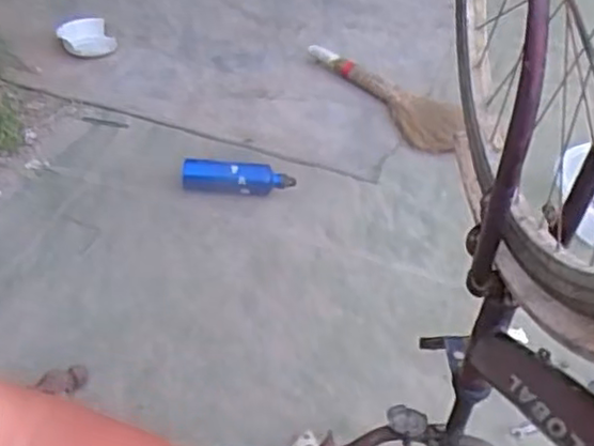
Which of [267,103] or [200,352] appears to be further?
[267,103]

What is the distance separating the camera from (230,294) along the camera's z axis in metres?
1.372

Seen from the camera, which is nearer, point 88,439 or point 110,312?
point 88,439

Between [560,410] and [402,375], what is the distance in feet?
2.021

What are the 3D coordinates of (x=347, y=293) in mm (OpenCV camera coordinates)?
(96, 137, 1398)

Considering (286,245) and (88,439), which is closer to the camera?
(88,439)

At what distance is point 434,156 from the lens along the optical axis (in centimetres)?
172.9

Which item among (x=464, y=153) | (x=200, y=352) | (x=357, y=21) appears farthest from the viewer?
(x=357, y=21)

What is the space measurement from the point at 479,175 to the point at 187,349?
2.089 feet

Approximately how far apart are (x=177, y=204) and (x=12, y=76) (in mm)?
748

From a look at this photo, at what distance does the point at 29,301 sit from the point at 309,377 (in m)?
0.537

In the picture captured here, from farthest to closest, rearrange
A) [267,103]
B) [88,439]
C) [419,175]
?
1. [267,103]
2. [419,175]
3. [88,439]

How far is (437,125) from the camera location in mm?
1743

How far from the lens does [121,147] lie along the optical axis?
168.3 centimetres

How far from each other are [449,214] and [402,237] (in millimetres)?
190

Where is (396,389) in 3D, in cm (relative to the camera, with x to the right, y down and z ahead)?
(16.6, 28.0, 122.6)

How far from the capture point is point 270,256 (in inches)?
56.83

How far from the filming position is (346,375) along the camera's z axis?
123.8 centimetres

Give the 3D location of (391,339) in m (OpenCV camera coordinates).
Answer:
(0.166, 0.207, 1.293)

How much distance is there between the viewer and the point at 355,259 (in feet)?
4.790

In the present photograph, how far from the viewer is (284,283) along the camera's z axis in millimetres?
1408

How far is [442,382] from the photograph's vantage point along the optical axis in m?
1.224

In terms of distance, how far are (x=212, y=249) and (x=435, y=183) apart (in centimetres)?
56.5
